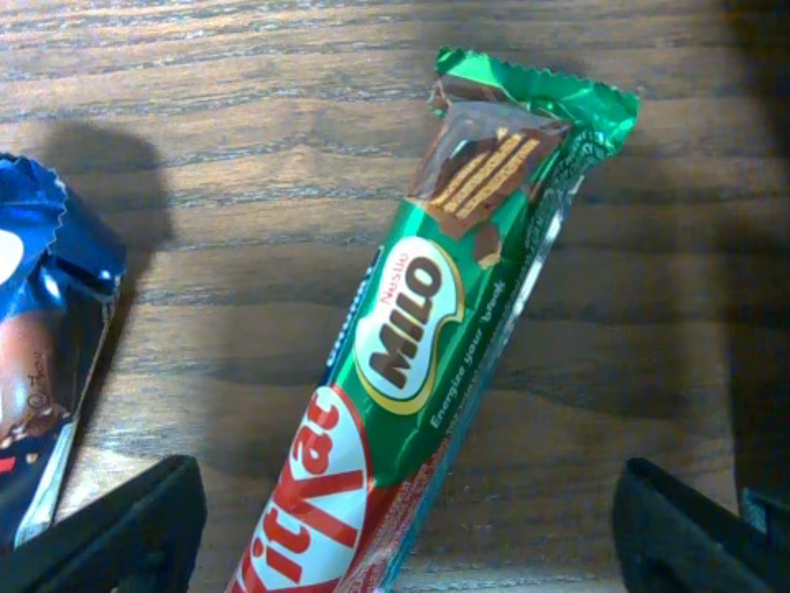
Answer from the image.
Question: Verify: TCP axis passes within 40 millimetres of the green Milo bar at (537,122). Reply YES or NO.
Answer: NO.

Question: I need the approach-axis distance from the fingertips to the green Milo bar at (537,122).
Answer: Looks like 0.024 metres.

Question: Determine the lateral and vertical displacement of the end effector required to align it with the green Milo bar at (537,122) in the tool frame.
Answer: Shift 0.024 metres to the right and 0.059 metres up.

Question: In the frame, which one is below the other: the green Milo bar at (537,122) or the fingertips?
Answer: In the frame, the fingertips are below the green Milo bar at (537,122).

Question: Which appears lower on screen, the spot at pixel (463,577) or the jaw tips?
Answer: In the picture, the spot at pixel (463,577) appears lower than the jaw tips.

